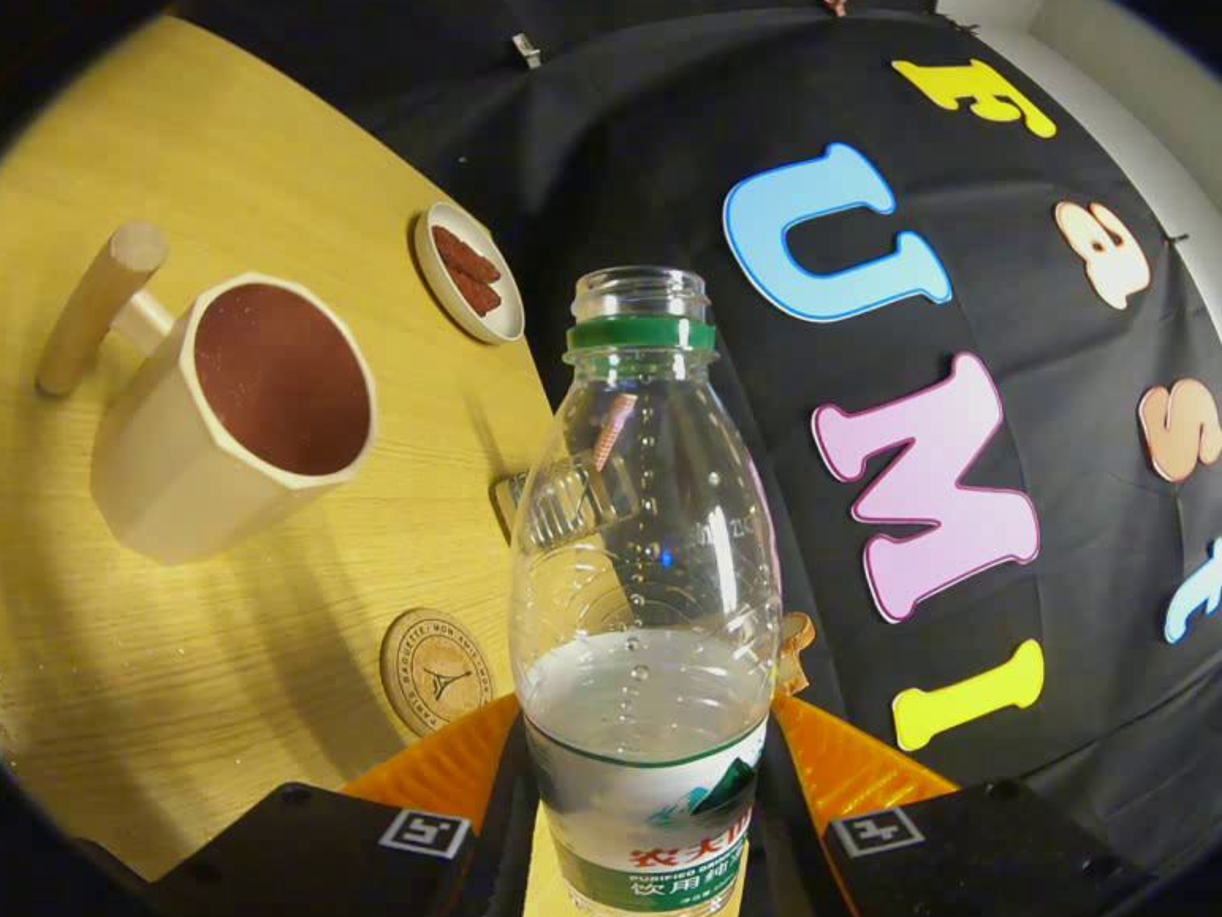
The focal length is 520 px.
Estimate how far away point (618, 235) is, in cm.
70.1
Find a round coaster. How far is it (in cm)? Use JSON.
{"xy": [431, 659], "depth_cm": 25.6}
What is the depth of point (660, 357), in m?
0.10
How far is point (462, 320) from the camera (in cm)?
51.4
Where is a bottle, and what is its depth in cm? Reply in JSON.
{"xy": [643, 536], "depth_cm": 9.4}
